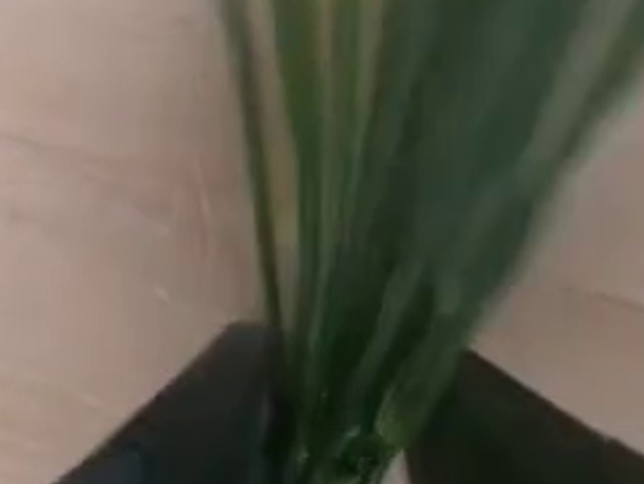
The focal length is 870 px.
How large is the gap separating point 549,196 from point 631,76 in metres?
0.017

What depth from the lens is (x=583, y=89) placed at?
103mm

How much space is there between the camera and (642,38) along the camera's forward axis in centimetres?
10.3

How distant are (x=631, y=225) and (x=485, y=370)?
35 millimetres

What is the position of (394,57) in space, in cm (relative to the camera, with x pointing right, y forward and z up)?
(0.8, 9.9, 2.1)

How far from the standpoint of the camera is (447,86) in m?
0.099

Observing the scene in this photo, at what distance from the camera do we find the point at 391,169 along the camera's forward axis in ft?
0.329

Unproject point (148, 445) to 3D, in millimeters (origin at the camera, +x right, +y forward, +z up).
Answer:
(-14, 68, -16)

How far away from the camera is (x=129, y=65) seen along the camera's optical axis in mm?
100

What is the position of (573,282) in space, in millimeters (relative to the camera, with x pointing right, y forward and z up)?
(30, 108, -5)

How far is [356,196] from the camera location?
10.1cm

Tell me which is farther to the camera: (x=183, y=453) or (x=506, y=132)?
(x=506, y=132)

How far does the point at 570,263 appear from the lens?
0.108 metres

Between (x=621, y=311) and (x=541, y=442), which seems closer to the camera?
(x=541, y=442)

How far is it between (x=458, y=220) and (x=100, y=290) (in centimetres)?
4.4

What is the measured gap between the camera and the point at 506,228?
0.344 ft

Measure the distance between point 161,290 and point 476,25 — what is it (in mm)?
49

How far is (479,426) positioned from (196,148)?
0.157 feet

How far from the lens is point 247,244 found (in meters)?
0.104

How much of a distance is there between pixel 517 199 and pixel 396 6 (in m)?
0.027

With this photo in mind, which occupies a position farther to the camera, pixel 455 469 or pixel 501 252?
pixel 501 252
